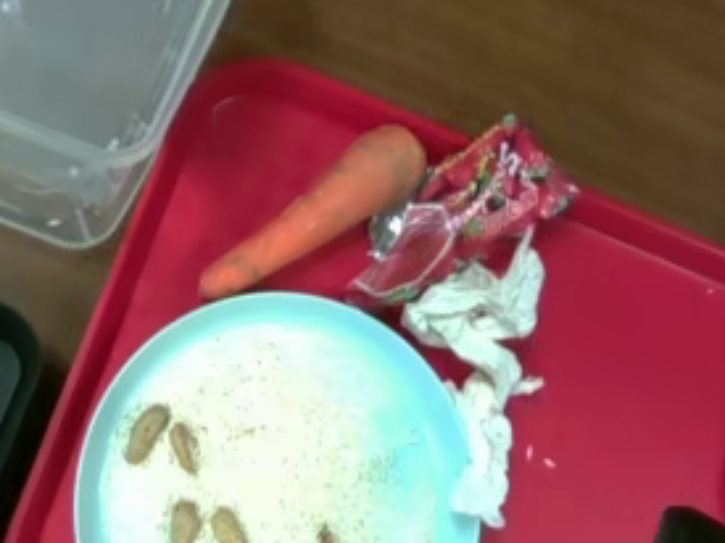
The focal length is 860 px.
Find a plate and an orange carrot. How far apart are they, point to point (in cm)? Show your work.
Plate: pixel (380, 367), depth ≈ 40.6 cm
Orange carrot: pixel (375, 177), depth ≈ 41.2 cm
Gap across the image ≈ 9.1 cm
Depth gap = 41.2 − 40.6 = 0.6 cm
Total distance = √(gap across the image² + depth gap²) = √(9.1² + 0.6²) = 9.1 cm
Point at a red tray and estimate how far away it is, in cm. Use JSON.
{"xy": [697, 357], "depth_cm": 46.1}
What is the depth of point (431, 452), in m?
0.404
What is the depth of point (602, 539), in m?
0.424
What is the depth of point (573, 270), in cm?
45.9
